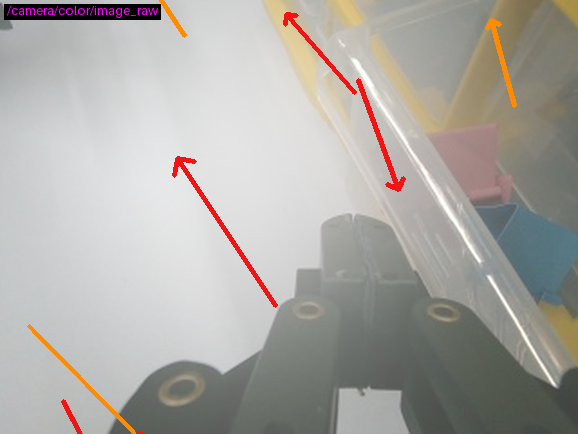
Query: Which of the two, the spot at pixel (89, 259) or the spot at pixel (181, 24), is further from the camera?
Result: The spot at pixel (181, 24)
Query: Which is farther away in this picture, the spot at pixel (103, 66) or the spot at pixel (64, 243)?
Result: The spot at pixel (103, 66)
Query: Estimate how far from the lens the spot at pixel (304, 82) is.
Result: 33.4 centimetres
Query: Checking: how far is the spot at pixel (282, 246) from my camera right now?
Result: 28.9 centimetres
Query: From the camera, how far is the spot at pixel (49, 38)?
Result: 39.2 centimetres
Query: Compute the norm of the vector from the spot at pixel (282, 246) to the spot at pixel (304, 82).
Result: 14.5 centimetres
